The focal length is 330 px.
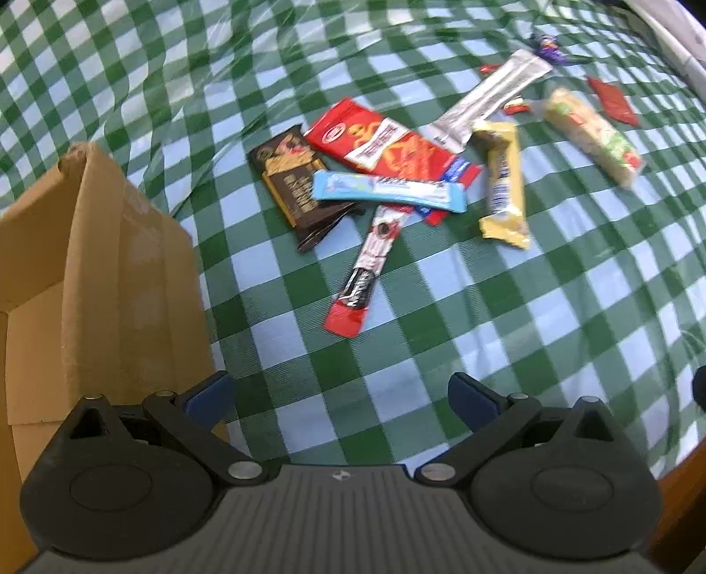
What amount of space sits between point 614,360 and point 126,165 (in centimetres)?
48.5

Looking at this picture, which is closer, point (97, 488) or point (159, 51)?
point (97, 488)

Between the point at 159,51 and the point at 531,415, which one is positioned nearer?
the point at 531,415

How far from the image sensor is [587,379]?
0.165 m

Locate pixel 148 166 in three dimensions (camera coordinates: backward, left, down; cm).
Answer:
(-27.9, 20.2, -13.4)

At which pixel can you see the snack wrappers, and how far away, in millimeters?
[388,150], 234 millimeters

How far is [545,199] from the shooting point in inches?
8.30

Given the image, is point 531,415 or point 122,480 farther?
point 531,415

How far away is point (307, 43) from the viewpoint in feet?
0.964

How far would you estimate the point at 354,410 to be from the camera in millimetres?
188

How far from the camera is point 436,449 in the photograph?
17.1 centimetres

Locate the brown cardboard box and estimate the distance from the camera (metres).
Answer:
(110, 265), 0.131 metres

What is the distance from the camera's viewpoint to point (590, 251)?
19.1cm

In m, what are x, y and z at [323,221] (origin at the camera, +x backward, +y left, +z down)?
(-0.218, 0.014, -0.050)

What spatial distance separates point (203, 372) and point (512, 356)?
194mm

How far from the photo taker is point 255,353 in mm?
209

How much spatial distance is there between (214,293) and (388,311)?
12.5 centimetres

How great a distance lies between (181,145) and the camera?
27.9 cm

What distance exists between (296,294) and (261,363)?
0.168 ft
